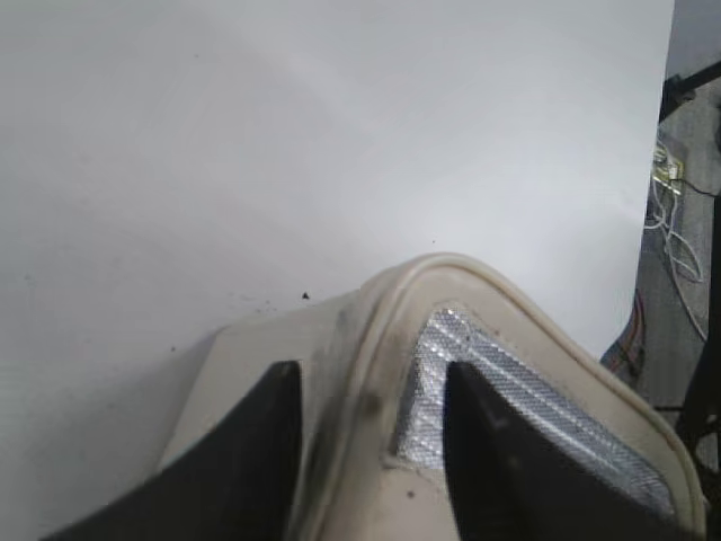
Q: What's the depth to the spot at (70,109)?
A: 26.0 cm
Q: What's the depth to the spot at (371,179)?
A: 32.1 cm
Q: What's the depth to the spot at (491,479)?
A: 8.4 cm
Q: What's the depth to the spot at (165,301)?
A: 26.2 cm
